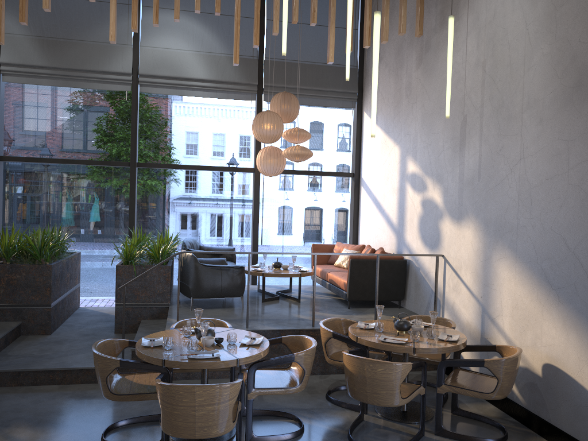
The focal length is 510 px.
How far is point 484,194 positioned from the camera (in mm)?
5349

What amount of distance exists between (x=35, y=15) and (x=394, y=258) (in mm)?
6719

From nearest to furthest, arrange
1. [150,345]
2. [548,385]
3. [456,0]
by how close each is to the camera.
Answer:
1. [150,345]
2. [548,385]
3. [456,0]

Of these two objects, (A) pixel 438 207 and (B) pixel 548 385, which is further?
(A) pixel 438 207

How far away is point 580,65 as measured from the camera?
4087 mm

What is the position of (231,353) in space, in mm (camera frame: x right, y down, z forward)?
(-485, 1036, 3967)

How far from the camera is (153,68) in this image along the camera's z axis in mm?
8387

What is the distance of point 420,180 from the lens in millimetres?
6827

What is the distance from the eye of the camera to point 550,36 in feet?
14.6

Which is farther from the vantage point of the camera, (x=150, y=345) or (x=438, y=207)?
(x=438, y=207)

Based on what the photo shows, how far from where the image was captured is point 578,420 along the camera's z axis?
4.01m

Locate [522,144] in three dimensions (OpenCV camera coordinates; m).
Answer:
(2.14, -0.71, 4.77)

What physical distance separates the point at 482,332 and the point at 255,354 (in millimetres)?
2648

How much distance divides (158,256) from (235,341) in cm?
303

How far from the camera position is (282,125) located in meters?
7.43

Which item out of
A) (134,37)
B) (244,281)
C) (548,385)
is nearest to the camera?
(548,385)

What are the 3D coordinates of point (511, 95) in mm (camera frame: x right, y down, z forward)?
(2117, -1219, 4946)

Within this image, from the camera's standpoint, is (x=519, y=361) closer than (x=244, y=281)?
Yes

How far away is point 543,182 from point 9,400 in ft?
17.4

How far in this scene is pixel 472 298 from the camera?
18.1 feet

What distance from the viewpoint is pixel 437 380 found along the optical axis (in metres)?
4.34

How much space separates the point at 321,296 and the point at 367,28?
3963mm

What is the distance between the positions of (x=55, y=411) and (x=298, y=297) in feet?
11.8
